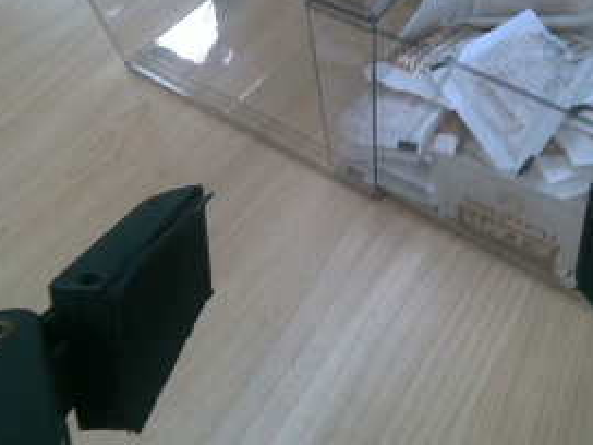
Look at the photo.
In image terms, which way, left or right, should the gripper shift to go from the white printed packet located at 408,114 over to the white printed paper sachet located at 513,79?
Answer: Right
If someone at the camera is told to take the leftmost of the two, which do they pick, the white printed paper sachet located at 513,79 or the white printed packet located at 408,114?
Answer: The white printed packet
